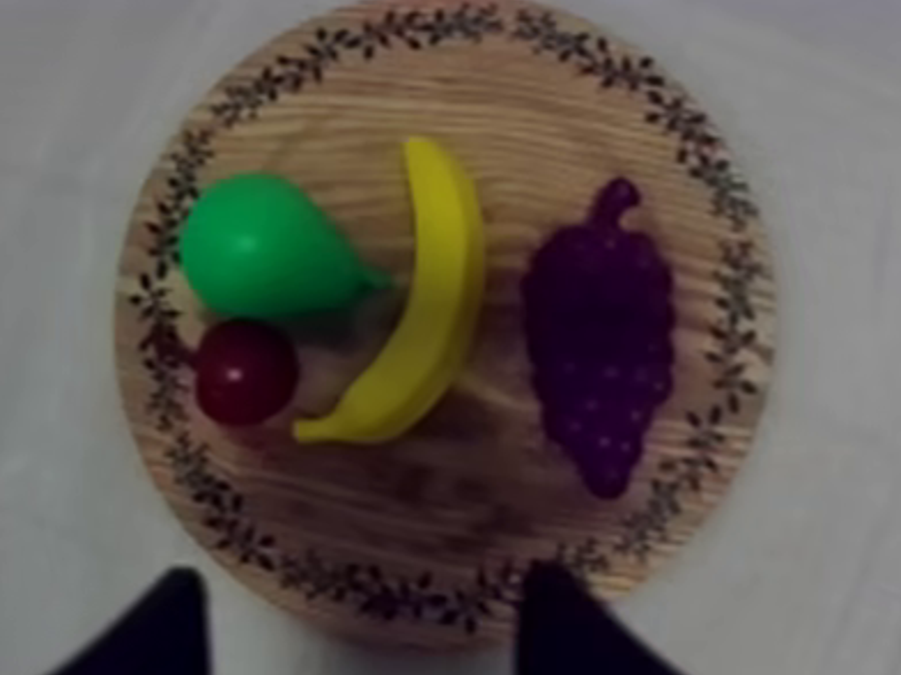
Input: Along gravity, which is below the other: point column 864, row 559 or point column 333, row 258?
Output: point column 864, row 559
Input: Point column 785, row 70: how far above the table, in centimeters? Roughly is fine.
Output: 0 centimeters
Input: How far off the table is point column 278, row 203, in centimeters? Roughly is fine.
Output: 5 centimeters
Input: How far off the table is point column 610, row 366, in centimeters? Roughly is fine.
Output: 5 centimeters
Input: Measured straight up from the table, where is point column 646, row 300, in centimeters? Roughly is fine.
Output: 5 centimeters
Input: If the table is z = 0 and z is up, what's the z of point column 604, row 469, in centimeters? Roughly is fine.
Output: 3 centimeters
